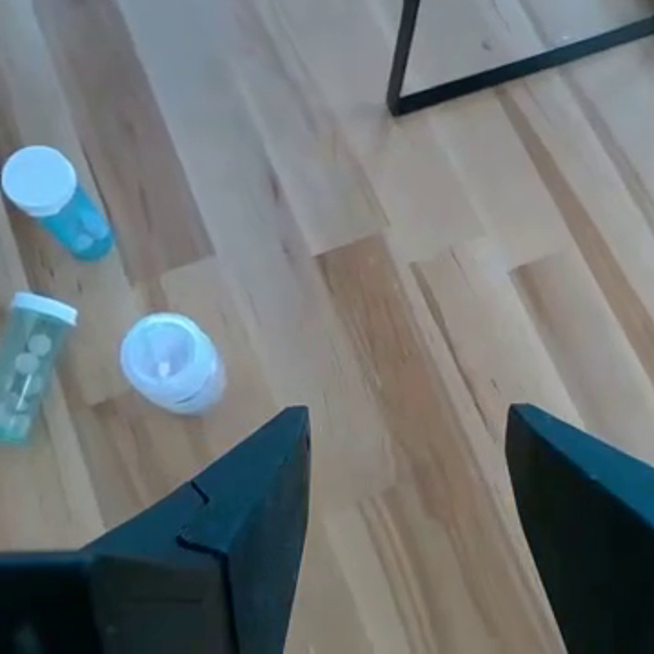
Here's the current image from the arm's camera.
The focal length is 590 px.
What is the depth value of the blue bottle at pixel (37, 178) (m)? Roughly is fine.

Its depth is about 0.23 meters.

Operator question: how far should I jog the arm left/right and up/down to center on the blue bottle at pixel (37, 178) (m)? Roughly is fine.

0.14 meters to the left and 0.03 meters up.

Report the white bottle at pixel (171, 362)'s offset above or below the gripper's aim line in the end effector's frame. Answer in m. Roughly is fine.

You'd move 0.03 meters down.

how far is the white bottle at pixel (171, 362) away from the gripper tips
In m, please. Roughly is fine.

My estimate: 0.14 meters.

